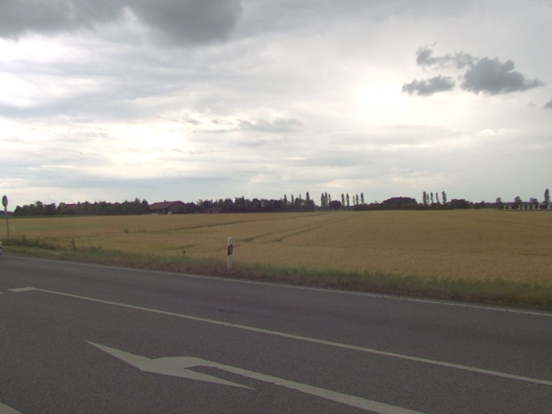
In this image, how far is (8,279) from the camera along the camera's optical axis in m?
12.2

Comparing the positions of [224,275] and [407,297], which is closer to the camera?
[407,297]

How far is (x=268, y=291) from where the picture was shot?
1036 centimetres

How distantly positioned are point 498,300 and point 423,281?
2299 millimetres

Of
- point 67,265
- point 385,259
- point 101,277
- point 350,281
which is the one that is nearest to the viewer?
point 350,281

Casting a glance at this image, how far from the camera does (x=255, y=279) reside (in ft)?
40.2

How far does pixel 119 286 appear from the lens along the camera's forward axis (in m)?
10.8

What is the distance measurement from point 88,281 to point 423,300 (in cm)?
753

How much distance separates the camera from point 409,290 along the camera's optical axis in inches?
398

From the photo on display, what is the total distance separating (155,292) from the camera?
10.2 meters

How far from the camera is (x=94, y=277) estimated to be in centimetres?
1277

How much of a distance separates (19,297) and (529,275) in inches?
476

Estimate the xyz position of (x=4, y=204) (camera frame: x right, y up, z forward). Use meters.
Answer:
(-14.75, 0.15, 25.91)

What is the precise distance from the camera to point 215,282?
11.7m

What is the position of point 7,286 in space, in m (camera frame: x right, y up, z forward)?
(-6.08, -1.75, 10.79)

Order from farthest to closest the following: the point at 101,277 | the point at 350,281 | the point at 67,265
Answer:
1. the point at 67,265
2. the point at 101,277
3. the point at 350,281

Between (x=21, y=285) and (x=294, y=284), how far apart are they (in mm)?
6251

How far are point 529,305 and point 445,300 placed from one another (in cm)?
132

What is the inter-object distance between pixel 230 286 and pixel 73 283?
3.79 meters

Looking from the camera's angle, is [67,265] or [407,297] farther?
[67,265]

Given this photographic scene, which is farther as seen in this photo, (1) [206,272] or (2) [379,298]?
(1) [206,272]

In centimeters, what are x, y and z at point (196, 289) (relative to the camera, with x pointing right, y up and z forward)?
(-172, -173, 1060)

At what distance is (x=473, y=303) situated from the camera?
8.90 metres
